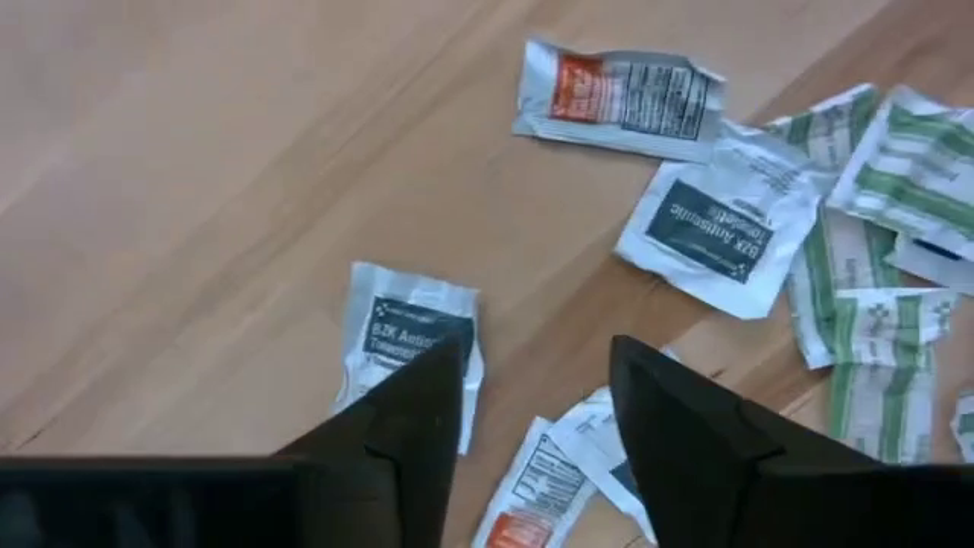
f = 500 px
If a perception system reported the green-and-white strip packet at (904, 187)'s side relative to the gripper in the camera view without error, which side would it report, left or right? right
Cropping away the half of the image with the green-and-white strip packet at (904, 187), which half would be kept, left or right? left
